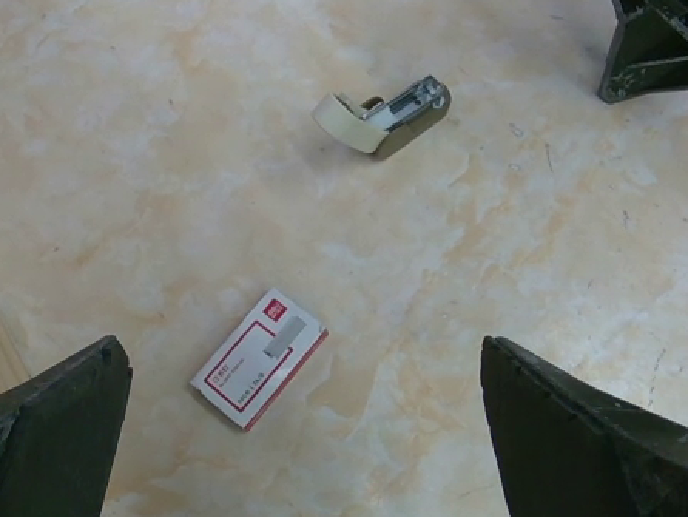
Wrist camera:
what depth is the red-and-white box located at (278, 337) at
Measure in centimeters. ~31.9 cm
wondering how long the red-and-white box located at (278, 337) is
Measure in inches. ~2.7 in
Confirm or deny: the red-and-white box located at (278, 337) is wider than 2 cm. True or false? true
